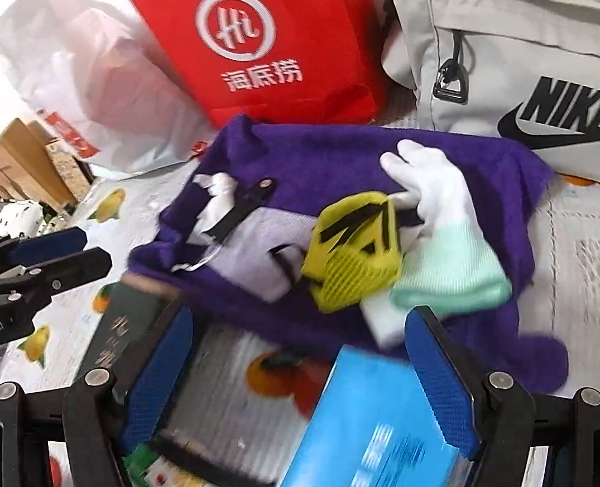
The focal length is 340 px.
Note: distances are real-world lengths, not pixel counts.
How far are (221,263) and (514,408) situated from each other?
29.2 cm

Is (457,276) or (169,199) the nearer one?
(457,276)

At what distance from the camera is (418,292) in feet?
0.612

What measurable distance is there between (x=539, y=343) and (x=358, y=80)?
0.285 metres

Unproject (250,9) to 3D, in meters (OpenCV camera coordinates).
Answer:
(-0.047, -0.220, 0.268)

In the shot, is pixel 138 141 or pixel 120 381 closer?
pixel 120 381

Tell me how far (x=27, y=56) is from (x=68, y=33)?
0.209ft

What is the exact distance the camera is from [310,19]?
0.875ft

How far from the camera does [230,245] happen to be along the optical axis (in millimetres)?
332

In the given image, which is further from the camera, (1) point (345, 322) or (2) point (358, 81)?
(2) point (358, 81)

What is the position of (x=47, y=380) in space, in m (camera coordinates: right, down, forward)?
(-0.324, 0.185, 0.329)

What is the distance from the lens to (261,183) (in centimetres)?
36.6

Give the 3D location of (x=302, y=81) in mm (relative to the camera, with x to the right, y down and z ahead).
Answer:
(3, -169, 330)

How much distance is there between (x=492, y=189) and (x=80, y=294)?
1.605 feet

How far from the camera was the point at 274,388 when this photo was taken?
253 millimetres

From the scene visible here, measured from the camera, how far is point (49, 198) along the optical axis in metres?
0.847

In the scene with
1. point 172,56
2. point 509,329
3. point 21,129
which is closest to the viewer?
point 509,329

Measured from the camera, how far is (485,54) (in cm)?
21.7

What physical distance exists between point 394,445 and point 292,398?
0.108 meters

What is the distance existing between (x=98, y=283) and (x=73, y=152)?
0.687ft

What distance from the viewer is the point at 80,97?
0.319 m

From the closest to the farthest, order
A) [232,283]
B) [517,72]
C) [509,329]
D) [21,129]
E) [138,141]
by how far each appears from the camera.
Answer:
[509,329] → [517,72] → [232,283] → [138,141] → [21,129]

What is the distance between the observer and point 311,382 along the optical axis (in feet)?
0.809
